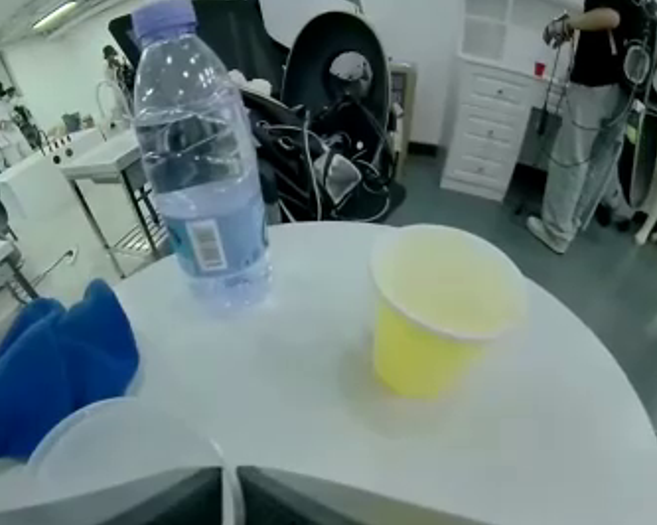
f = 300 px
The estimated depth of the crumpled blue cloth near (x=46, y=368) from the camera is 10.5 cm.
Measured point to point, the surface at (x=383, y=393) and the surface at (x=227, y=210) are 14.1 cm apart.
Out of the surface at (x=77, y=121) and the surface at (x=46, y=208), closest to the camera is the surface at (x=46, y=208).
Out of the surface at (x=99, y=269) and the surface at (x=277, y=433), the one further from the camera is the surface at (x=99, y=269).
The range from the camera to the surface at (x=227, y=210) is 16.5 cm.
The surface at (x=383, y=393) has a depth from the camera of 17.0 cm.
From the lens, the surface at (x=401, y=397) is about 16.8 cm away.
